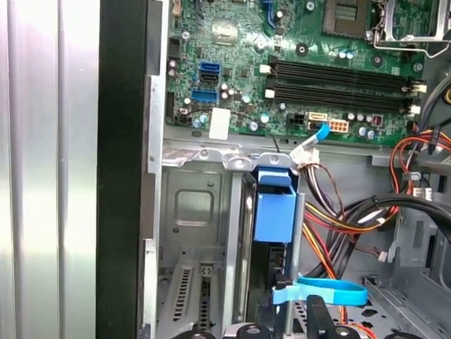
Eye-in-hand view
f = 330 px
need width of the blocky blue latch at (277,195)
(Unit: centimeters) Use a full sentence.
Side to side, the width of the blocky blue latch at (277,195) is about 2.1 cm.
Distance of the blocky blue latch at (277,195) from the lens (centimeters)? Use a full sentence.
The blocky blue latch at (277,195) has a depth from the camera of 17.6 cm.
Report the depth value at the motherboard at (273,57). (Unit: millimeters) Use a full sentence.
The distance between the lens and the motherboard at (273,57) is 287 mm.
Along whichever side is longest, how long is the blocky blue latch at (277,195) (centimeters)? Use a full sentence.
The length of the blocky blue latch at (277,195) is about 4.0 cm.
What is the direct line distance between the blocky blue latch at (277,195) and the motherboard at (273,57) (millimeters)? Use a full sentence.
The real-world distance between the blocky blue latch at (277,195) and the motherboard at (273,57) is approximately 161 mm.
